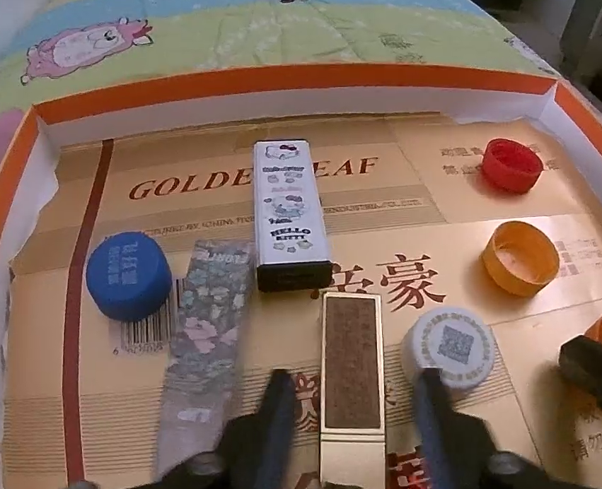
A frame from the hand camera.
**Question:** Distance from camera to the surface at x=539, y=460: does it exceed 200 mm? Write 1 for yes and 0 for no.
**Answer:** 0

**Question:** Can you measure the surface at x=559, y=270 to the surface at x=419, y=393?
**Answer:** 97 mm

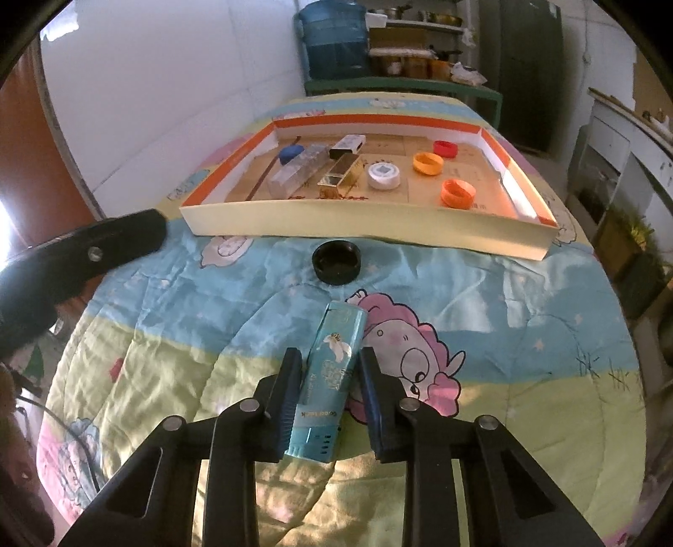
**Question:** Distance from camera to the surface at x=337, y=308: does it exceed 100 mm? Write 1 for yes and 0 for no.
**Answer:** 1

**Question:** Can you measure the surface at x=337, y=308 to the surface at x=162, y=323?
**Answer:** 123 mm

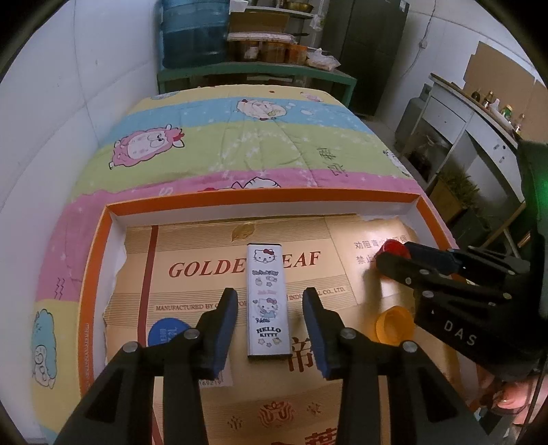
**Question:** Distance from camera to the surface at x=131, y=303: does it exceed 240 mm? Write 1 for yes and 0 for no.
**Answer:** 0

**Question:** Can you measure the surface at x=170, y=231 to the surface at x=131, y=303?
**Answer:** 66 mm

